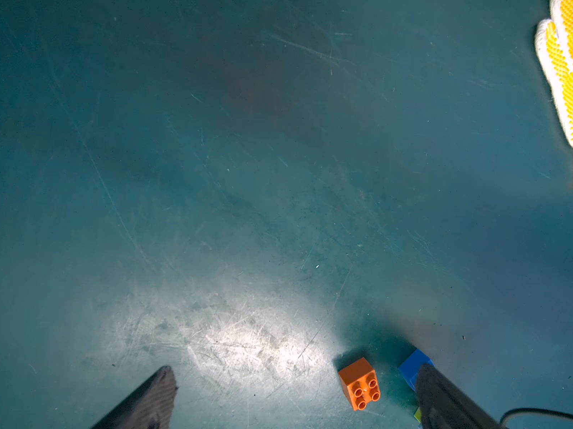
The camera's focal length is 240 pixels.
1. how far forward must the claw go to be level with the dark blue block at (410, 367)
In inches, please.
4.1 inches.
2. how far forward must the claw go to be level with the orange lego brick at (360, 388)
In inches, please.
3.0 inches.
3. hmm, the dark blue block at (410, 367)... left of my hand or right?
Right.
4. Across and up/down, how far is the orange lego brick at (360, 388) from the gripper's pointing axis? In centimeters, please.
Right: 6.1 centimeters / down: 14.4 centimeters.
